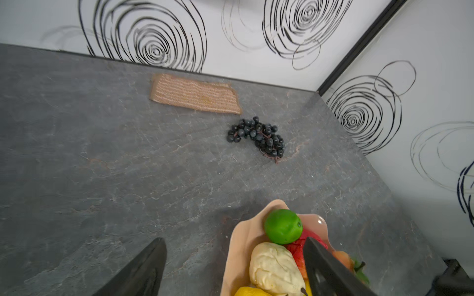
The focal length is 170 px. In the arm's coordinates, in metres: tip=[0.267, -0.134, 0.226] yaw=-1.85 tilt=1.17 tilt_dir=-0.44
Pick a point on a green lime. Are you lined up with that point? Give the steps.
Green lime: at (284, 226)
Spot straight below the gripper: (184, 275)
Offset right in the picture: about 0.130 m
Offset up in the picture: about 0.055 m
Picture right, in the arm's axes = (cos(yaw), sin(yaw)) = (cos(-1.85), sin(-1.85)) = (-0.276, -0.961)
Picture up, in the arm's axes = (-sin(yaw), cos(yaw)) = (0.961, -0.276)
Move = offset right * picture right + offset up * picture up = 0.130 * (-0.276, -0.961) + 0.055 * (0.961, -0.276) = (0.017, -0.140) m
Target = tip + move = (0.267, -0.134) + (0.017, -0.140) = (0.284, -0.274) m
Distance to move = sqrt(0.017^2 + (-0.140)^2) = 0.141 m
Lined up (within 0.02 m)? 0.141 >= 0.02, so no
